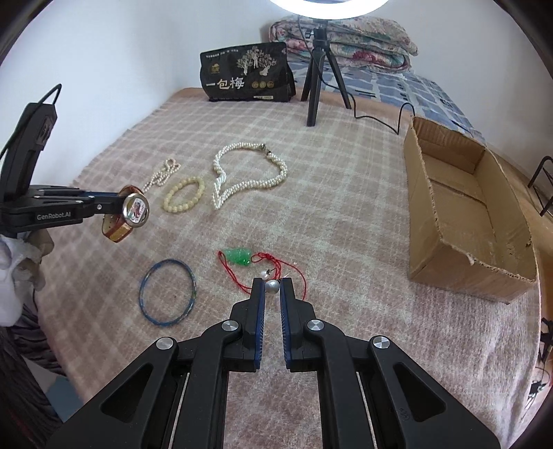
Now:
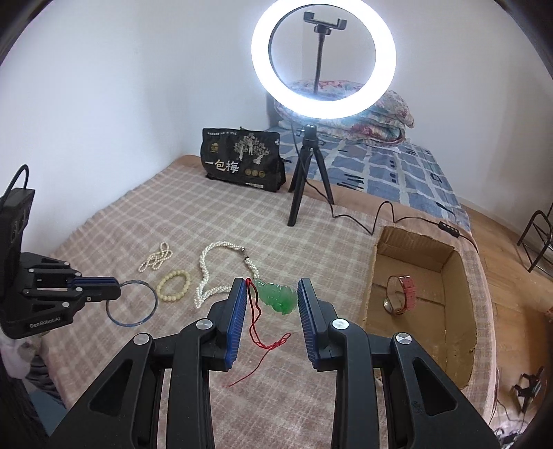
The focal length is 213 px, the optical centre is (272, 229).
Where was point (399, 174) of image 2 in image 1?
[409, 94]
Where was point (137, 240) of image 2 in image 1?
[138, 165]
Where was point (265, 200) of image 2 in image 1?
[277, 108]
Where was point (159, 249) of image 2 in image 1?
[165, 165]
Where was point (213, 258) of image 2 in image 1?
[229, 160]
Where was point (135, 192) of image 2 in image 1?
[133, 129]
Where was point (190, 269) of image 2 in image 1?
[203, 175]
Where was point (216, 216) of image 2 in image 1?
[226, 126]
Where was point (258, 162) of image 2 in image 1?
[265, 74]
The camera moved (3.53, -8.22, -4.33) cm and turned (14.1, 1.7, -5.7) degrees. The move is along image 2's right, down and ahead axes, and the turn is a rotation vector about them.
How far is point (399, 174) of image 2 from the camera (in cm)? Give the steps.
Match in image 1: (409, 94)
Lens distortion: too large to triangulate
Depth by eye ≈ 69.9 cm
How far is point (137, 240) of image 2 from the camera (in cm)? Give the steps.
Match in image 1: (138, 165)
Lens distortion: too large to triangulate
Depth by eye ≈ 38.0 cm
